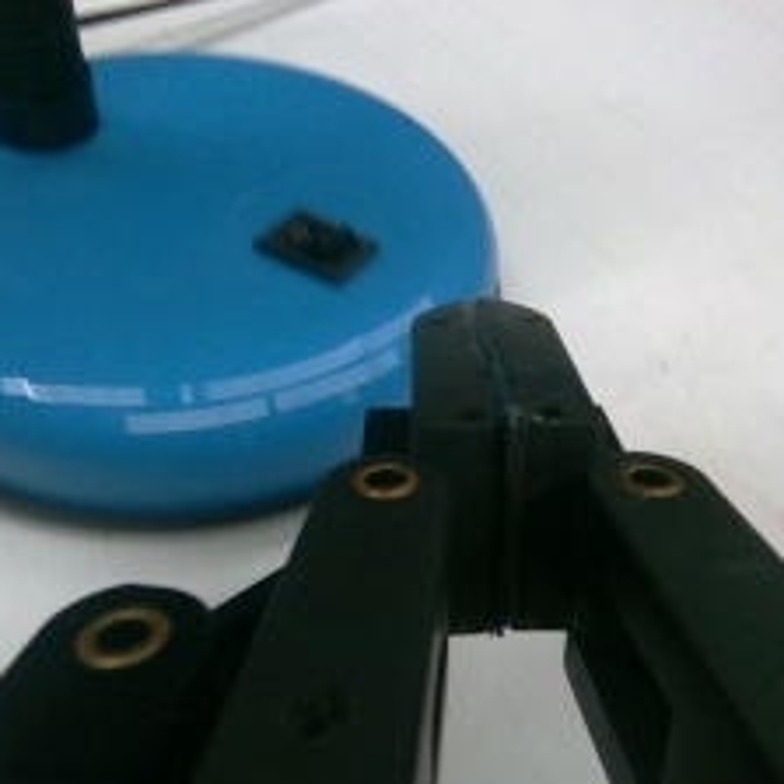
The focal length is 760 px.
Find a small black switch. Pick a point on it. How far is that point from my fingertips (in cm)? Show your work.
Where the fingertips would meet: at (468, 384), depth ≈ 10.8 cm
Small black switch: at (316, 246), depth ≈ 15.6 cm
Forward = object depth - fingertip depth = 15.6 - 10.8 = 4.8 cm
Right of the fingertips ≈ -2.9 cm
Down from the fingertips ≈ -3.0 cm
Distance = √(forward² + right² + down²) = √(4.8² + (-2.9)² + (-3.0)²) = 6.4 cm
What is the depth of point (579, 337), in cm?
18.7
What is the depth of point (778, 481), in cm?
16.5
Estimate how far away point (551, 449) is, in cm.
8.3
